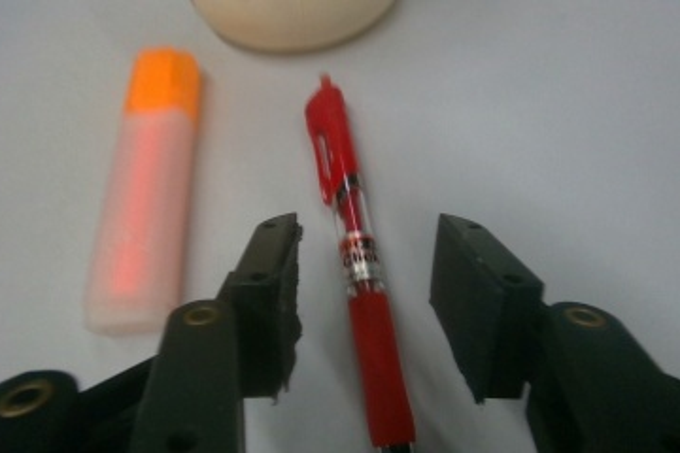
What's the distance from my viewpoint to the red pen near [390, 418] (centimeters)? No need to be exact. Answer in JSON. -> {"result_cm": 10}
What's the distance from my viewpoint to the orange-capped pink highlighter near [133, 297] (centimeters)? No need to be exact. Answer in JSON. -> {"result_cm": 12}
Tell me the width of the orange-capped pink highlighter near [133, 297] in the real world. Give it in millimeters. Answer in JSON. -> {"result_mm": 27}
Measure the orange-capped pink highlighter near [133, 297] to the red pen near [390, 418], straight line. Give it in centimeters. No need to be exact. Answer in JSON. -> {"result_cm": 8}
